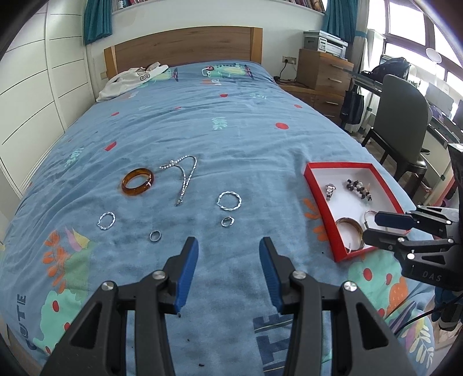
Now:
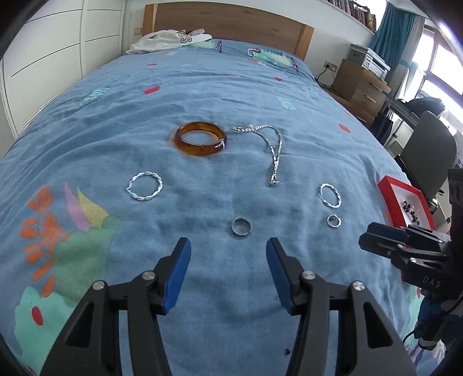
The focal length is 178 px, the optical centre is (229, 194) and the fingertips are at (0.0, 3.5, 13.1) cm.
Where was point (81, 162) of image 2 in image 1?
[72, 213]
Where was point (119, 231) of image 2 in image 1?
[94, 248]
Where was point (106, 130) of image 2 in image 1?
[83, 188]
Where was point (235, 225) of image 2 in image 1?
[152, 235]
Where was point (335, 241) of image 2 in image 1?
[226, 238]
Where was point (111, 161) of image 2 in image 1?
[88, 209]
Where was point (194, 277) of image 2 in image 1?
[127, 266]
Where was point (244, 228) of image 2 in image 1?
[157, 236]
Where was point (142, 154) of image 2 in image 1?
[103, 201]
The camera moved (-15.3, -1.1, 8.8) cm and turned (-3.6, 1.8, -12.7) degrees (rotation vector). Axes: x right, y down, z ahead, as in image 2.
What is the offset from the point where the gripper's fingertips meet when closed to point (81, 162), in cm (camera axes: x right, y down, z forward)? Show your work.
In image 1: (72, 213)
Lens distortion: too large to triangulate
Estimated depth ≈ 17.9 cm
Right of the camera ≈ -20.4 cm
Down from the camera ≈ -4.4 cm
From the fingertips = (right, down, depth) − fingertips = (-20.4, -4.4, 17.9) − (0.0, 3.5, 13.1) = (-20.4, -7.9, 4.8) cm
Between the fingers? no
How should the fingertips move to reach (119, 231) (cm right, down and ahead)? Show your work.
In image 1: (94, 248)
Lens distortion: too large to triangulate
Estimated depth ≈ 14.8 cm
Right of the camera ≈ -10.8 cm
Down from the camera ≈ 3.6 cm
From the fingertips = (right, down, depth) − fingertips = (-10.8, 3.6, 14.8) − (0.0, 3.5, 13.1) = (-10.8, 0.1, 1.7) cm
Between the fingers? no
